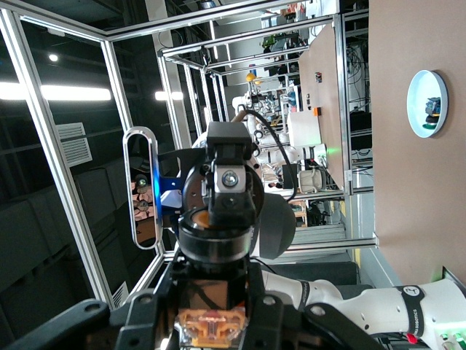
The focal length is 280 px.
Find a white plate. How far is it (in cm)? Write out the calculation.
Location: (427, 84)
Edges: (427, 71), (427, 137)
Size in pixels = 137 - 71 = 66 px
Physical size ~ 17.6 cm
Depth = focal length * physical size / size in pixels = 280 * 17.6 / 66 = 74.7 cm
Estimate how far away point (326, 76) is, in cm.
218.8
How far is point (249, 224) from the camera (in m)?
0.135
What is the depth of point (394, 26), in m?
0.932
